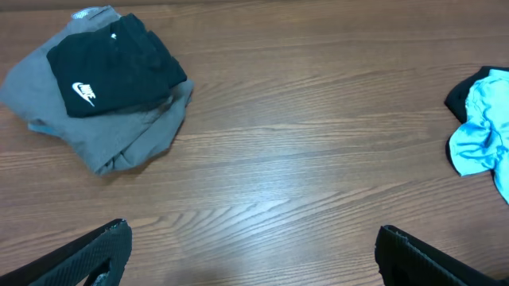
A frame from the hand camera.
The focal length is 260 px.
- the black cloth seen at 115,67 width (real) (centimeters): 18
